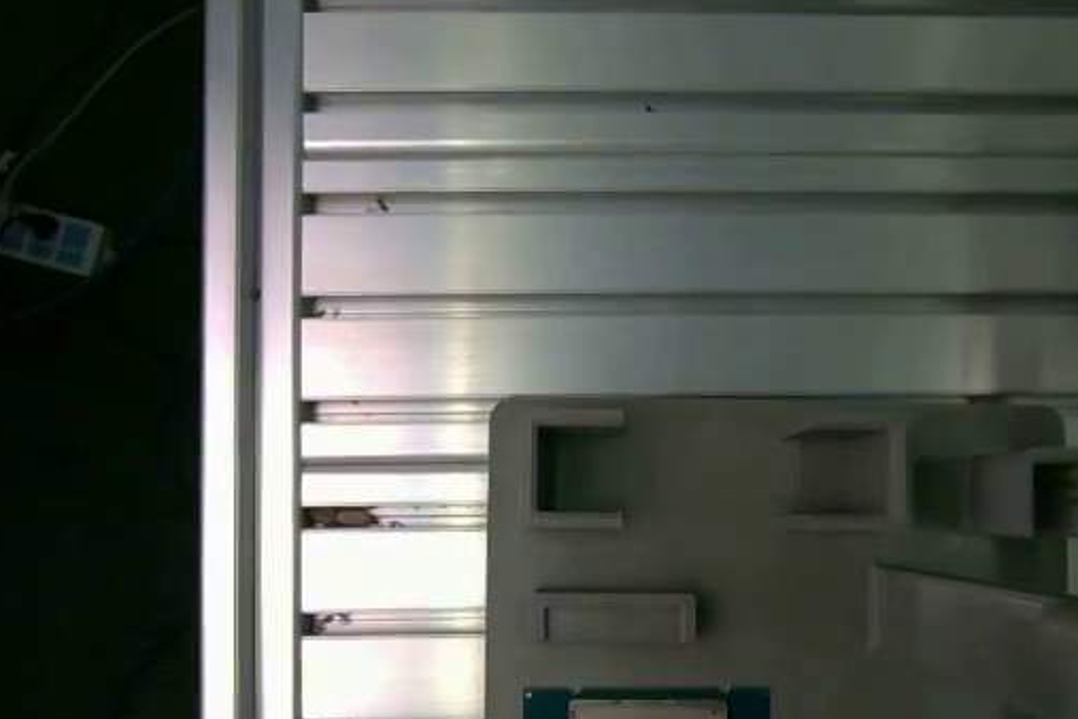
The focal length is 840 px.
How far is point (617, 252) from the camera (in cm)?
32.1
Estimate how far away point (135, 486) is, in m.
1.112
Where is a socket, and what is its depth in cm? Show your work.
Pixel: (77, 252)
Edges: (10, 256), (24, 205)
Apparent size = √((24 − 10)² + (256 − 205)²) = 53 px
Actual size ≈ 7.0 cm
Depth = focal length × actual size / apparent size = 840 × 7.0 / 53 = 110.9 cm
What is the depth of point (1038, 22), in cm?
32.9
